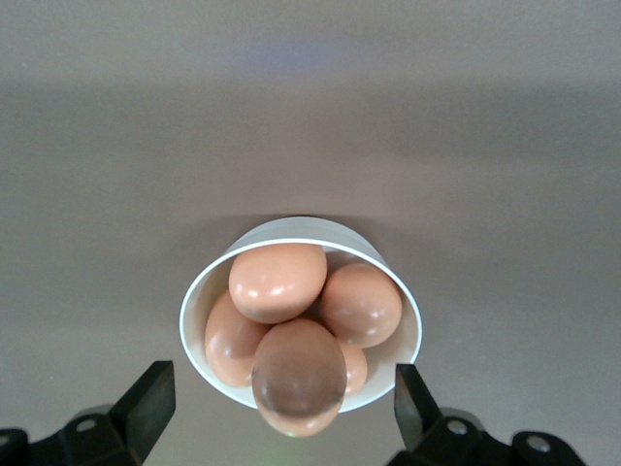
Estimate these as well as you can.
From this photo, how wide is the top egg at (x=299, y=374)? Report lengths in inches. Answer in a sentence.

Side to side, the width of the top egg at (x=299, y=374) is about 1.6 in.

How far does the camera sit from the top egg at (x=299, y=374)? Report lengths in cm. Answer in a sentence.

The camera sees the top egg at (x=299, y=374) at a depth of 15.2 cm.

